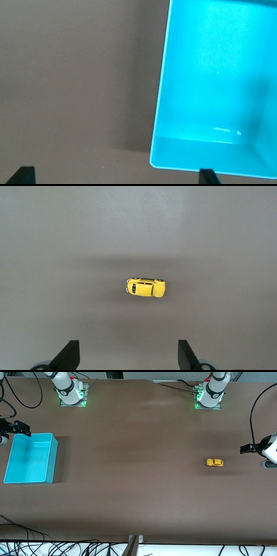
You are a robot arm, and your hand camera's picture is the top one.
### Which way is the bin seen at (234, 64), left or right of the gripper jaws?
right

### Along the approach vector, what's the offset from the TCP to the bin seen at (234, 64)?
approximately 389 mm

